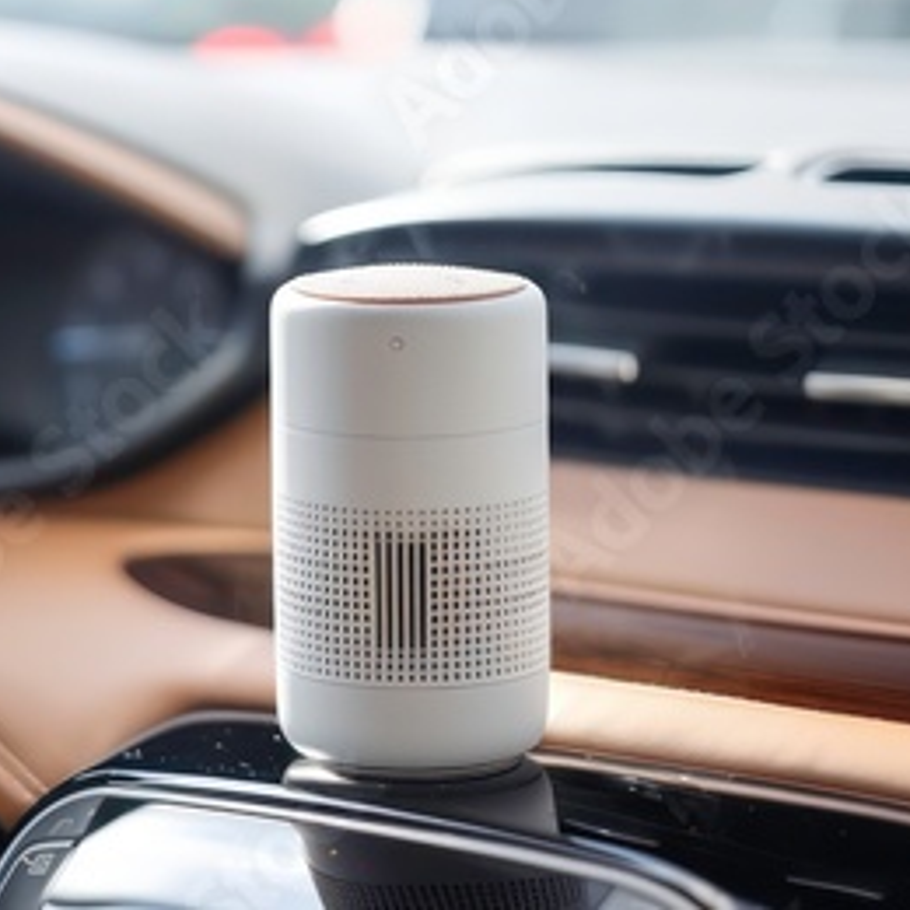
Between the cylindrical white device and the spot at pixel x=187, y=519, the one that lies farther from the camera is the spot at pixel x=187, y=519.
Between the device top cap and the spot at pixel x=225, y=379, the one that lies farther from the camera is the spot at pixel x=225, y=379.
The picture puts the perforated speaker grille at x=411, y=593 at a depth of 114.1 cm.
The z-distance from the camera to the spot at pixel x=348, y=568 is 114.8 cm.
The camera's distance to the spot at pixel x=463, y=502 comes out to 113.6 cm.
